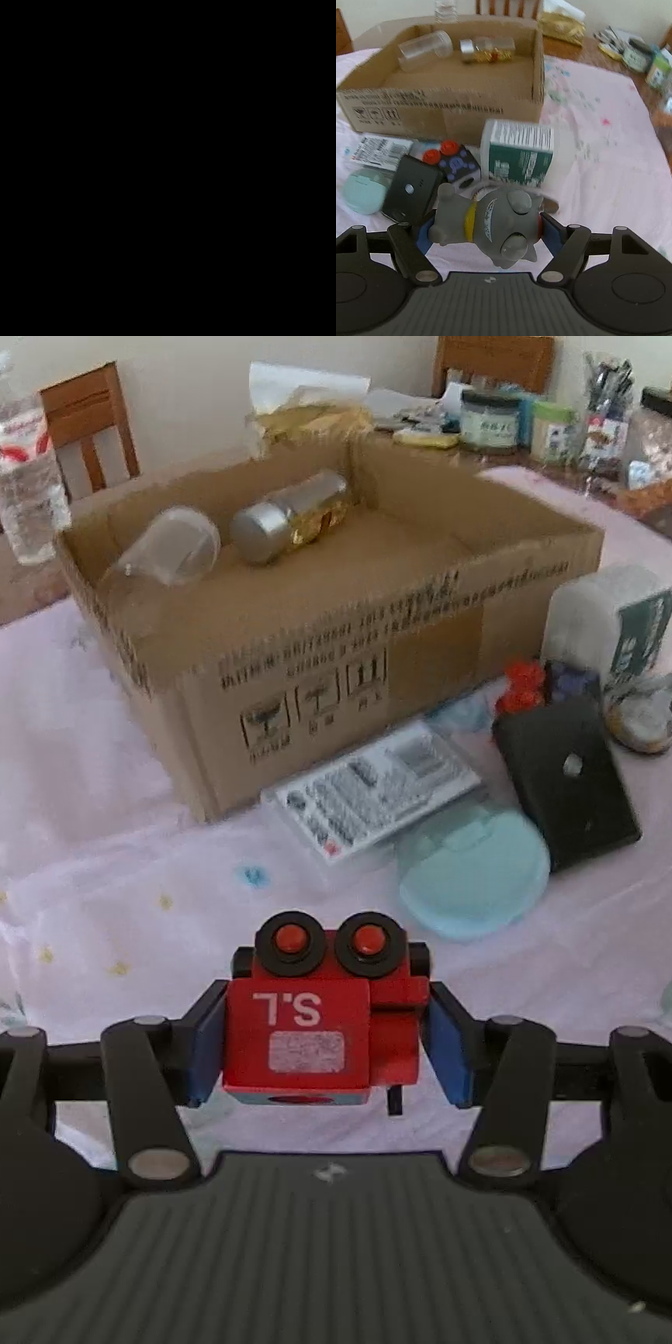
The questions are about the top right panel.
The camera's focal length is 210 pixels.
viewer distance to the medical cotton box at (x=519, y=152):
177 mm
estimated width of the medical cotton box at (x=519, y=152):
82 mm
